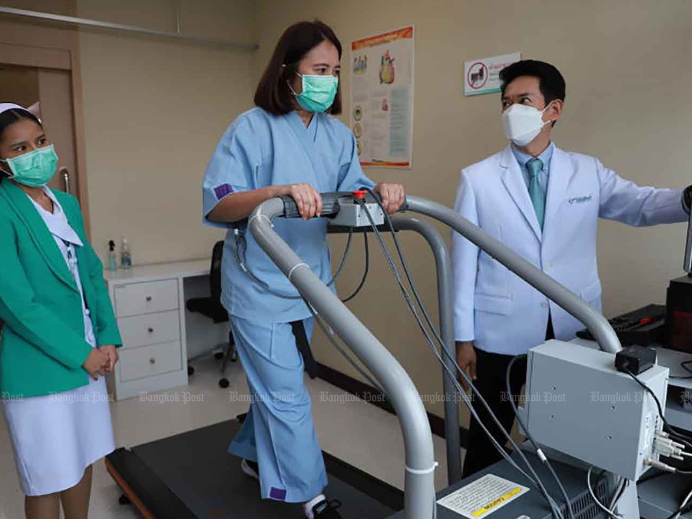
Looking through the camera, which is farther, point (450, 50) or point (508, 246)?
point (450, 50)

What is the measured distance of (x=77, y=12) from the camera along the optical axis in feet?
11.8

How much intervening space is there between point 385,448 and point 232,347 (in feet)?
5.17

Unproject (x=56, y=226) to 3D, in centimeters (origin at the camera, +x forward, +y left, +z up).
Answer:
(168, 88, 10)

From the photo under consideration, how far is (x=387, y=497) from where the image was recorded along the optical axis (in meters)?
2.04

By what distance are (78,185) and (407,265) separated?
236cm

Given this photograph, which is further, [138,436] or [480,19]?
[138,436]

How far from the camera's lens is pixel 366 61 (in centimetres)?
324

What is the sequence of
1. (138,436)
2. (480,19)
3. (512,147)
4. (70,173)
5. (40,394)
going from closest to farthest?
(40,394) < (512,147) < (480,19) < (138,436) < (70,173)

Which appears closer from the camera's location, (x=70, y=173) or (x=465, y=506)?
(x=465, y=506)

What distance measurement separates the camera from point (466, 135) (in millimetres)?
2674

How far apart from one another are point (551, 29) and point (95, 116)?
2.95m

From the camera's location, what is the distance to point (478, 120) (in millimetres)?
2607

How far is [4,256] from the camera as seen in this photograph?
1.53m

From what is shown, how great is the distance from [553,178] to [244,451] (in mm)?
1496

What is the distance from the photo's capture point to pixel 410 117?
298 cm

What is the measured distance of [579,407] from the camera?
962mm

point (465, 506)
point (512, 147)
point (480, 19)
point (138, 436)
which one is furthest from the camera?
point (138, 436)

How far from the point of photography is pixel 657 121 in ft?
6.60

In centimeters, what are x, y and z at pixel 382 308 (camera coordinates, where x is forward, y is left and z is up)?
(332, -22, -30)

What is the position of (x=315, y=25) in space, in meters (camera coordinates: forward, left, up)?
(1.65, 0.09, 0.70)

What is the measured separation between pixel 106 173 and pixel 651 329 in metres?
3.48

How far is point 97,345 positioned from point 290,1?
291 centimetres
